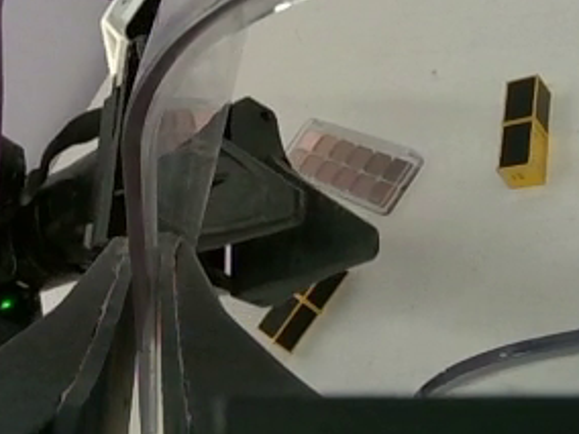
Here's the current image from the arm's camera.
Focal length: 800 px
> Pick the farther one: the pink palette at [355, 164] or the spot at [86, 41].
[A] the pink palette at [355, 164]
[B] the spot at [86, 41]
B
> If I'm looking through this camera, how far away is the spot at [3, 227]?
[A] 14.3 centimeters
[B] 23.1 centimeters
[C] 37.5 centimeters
C
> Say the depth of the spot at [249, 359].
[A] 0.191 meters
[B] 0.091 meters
B
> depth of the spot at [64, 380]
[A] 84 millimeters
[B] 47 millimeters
A
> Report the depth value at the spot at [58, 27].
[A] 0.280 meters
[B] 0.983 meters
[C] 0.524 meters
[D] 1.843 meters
B
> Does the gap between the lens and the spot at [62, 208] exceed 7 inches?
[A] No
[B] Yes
B
